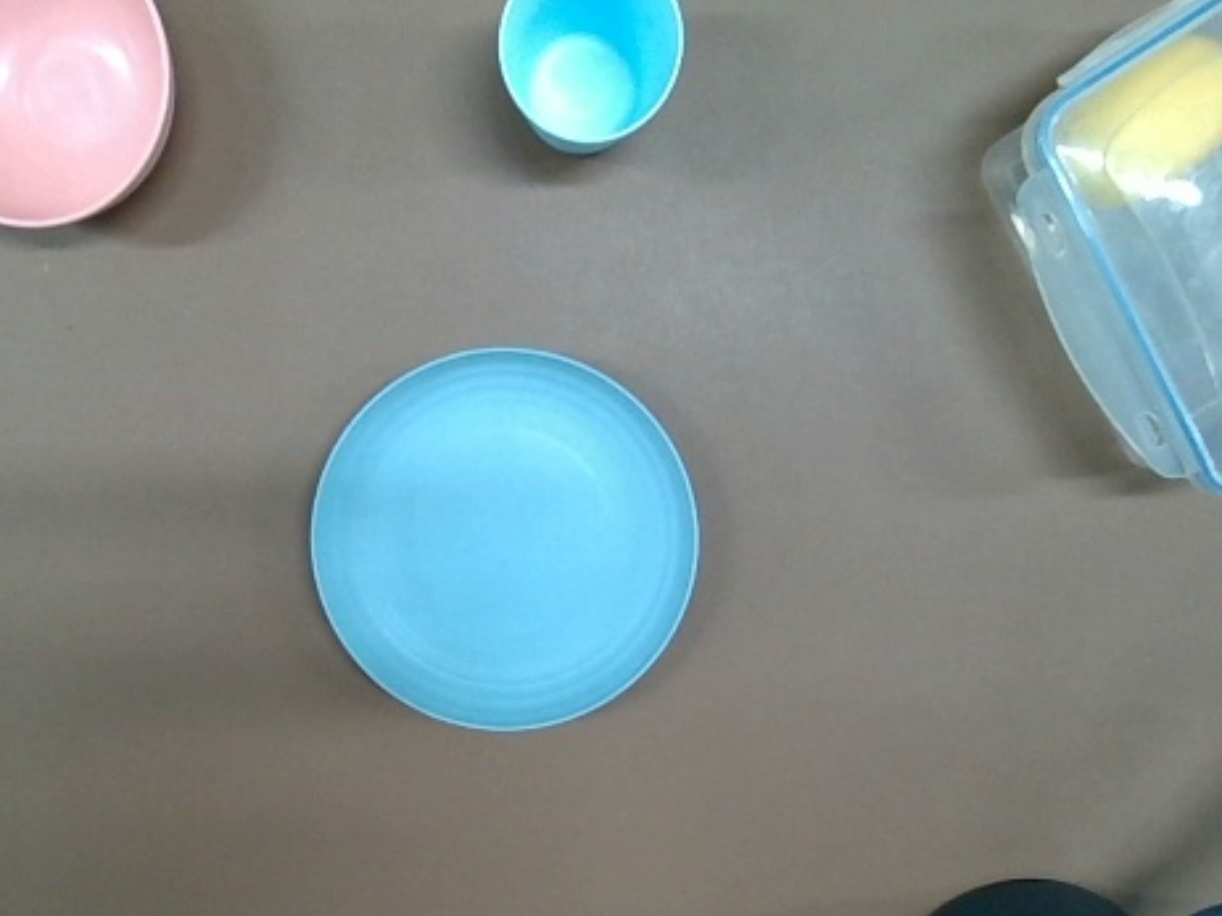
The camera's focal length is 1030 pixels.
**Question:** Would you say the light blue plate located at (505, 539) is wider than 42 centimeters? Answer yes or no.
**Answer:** No.

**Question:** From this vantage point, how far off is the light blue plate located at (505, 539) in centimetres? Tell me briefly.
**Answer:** Somewhere near 54.2 centimeters.

